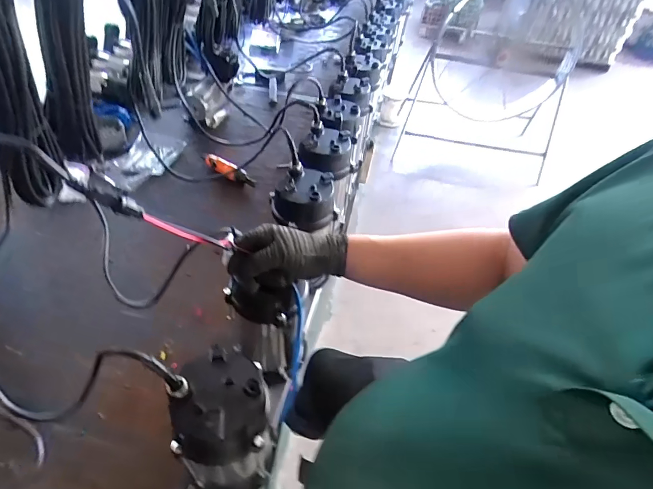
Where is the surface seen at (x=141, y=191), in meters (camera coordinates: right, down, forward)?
(-0.511, -0.146, 1.053)

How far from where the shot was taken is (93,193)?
377 millimetres

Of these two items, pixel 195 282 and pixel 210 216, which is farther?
pixel 210 216

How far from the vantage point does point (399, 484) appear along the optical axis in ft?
0.999

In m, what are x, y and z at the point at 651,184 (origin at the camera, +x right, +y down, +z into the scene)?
(0.207, -0.038, 0.271)

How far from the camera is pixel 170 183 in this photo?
1.077m

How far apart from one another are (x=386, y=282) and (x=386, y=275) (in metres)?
0.013

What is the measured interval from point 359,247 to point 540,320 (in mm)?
282

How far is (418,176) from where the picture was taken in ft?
8.442

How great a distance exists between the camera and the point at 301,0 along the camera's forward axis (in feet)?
5.998

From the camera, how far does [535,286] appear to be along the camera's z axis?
29.7 centimetres

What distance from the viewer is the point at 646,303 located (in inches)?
8.57

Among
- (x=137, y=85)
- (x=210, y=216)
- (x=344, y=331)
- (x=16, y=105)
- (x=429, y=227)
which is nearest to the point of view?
(x=16, y=105)

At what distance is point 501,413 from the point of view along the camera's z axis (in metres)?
0.254

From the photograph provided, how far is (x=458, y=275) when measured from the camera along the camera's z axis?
52.9 centimetres

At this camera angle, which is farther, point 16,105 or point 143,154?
point 143,154

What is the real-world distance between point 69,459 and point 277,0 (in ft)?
5.850

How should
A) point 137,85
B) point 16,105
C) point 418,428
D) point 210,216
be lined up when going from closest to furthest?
1. point 418,428
2. point 16,105
3. point 210,216
4. point 137,85

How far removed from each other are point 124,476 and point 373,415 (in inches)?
17.05

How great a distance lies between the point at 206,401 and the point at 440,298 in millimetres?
325

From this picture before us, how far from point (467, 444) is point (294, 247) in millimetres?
313

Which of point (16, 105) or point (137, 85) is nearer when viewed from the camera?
point (16, 105)

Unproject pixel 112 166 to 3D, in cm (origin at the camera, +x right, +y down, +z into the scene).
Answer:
(-60.7, -22.1, 107.7)
